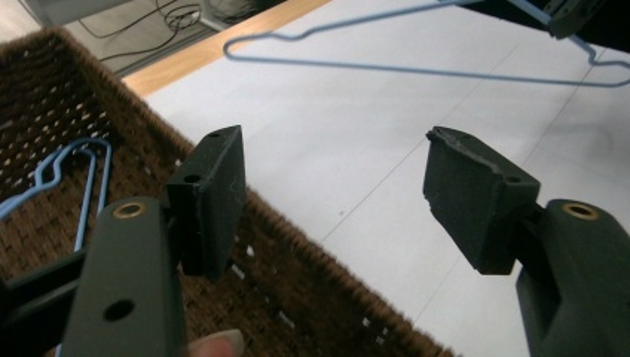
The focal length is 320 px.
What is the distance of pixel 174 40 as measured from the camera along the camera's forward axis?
178.0 cm

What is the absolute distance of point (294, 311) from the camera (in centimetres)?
19.5

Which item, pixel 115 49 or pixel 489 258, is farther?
pixel 115 49

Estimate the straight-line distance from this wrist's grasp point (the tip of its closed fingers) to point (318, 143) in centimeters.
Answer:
23.6

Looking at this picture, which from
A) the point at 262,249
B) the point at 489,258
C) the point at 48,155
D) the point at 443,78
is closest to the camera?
the point at 489,258

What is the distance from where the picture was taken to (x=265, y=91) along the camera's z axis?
15.84 inches

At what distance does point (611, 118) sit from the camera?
35.4 cm

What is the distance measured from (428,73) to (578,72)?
18.8cm

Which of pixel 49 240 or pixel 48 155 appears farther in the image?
pixel 48 155

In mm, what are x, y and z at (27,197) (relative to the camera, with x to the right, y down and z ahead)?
(-228, 15, 254)

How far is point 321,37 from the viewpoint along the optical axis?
481 mm

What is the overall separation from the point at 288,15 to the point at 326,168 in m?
0.38

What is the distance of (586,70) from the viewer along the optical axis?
0.41m

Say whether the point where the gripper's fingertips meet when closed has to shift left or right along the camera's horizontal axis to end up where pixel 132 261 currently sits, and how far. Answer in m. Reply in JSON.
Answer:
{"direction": "left", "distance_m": 0.039}

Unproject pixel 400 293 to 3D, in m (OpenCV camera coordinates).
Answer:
(0.064, 0.086, 0.241)

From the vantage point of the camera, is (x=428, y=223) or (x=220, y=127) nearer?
(x=428, y=223)

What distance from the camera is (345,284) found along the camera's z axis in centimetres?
12.8

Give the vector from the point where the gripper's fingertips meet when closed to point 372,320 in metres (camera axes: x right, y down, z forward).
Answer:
(0.018, 0.060, 0.018)

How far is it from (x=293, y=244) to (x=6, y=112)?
29.1 cm

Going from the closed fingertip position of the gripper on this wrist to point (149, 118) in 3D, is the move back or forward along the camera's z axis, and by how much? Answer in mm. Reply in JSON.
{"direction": "forward", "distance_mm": 99}

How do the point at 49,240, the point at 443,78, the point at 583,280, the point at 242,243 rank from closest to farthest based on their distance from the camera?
the point at 583,280
the point at 242,243
the point at 49,240
the point at 443,78

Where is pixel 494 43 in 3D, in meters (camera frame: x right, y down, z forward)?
(0.256, -0.192, 0.457)

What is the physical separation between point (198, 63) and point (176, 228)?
0.47 meters

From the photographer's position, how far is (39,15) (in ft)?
4.27

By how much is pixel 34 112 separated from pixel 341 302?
12.50 inches

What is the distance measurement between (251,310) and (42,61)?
0.27 m

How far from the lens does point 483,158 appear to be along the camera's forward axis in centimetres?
8.7
